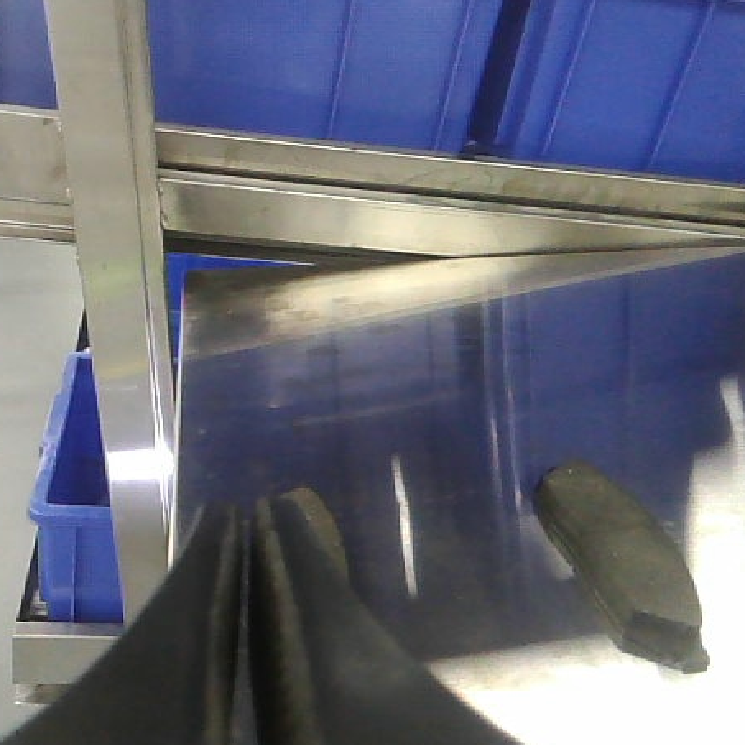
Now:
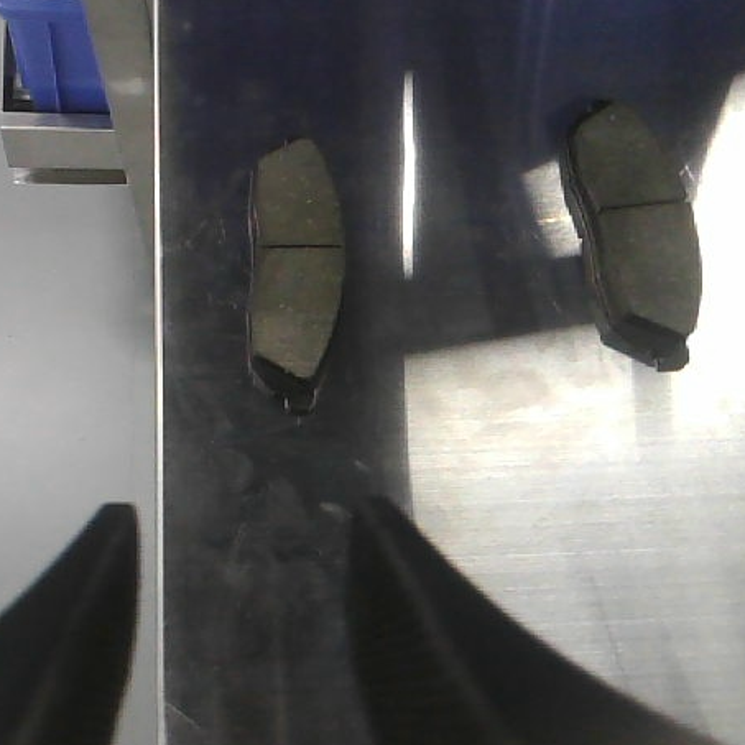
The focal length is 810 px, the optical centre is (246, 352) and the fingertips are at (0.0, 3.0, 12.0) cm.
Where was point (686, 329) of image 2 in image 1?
[695, 622]
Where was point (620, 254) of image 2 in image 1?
[608, 565]
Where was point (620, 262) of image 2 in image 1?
[610, 571]
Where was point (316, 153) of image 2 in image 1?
[315, 497]
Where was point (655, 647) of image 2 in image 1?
out of view
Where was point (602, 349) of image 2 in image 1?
[621, 655]
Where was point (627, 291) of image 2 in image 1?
[624, 593]
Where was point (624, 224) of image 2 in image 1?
[604, 543]
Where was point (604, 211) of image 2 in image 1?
[583, 535]
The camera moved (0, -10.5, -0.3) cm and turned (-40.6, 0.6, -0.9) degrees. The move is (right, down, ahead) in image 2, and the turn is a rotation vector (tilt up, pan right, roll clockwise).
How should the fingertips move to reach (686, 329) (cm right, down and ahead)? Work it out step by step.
Same point in image 1: (695, 622)
Lens distortion: small
With the camera's turn undone = (695, 622) rotated by (40.6, -0.6, 0.9) degrees = (694, 30)
Parallax in y = 30 - 329 = -299 px
Pixels from centre = 30 - 352 = -322 px
Depth = (focal length * move down - pixels from centre * move ahead) / parallax = (810 * (-10.5) - (-322) * (-0.3)) / (-299) = (-8505 - 96.6) / (-299) = -8601.6 / (-299) = 28.8 cm
Right of the camera = (x - centre x) * depth / focal length = (686 - 246) * 28.8 / 810 = 15.6 cm
Down from the camera = (y - centre y) * depth / focal length = (329 - 352) * 28.8 / 810 = -0.8 cm
Offset = (right, down, depth) - fingertips = (15.6, -0.8, 28.8) - (0.0, 3.0, 12.0) = (15.6, -3.8, 16.8) cm
Between the fingers? no
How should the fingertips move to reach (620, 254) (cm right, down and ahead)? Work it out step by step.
Same point in image 1: (608, 565)
Lens distortion: small
With the camera's turn undone = (608, 565) rotated by (40.6, -0.6, 0.9) degrees = (624, -34)
Parallax in y = -34 - 254 = -288 px
Pixels from centre = -34 - 352 = -386 px
Depth = (focal length * move down - pixels from centre * move ahead) / parallax = (810 * (-10.5) - (-386) * (-0.3)) / (-288) = (-8505 - 115.8) / (-288) = -8620.8 / (-288) = 29.9 cm
Right of the camera = (x - centre x) * depth / focal length = (620 - 246) * 29.9 / 810 = 13.8 cm
Down from the camera = (y - centre y) * depth / focal length = (254 - 352) * 29.9 / 810 = -3.6 cm
Offset = (right, down, depth) - fingertips = (13.8, -3.6, 29.9) - (0.0, 3.0, 12.0) = (13.8, -6.6, 17.9) cm
Between the fingers? no
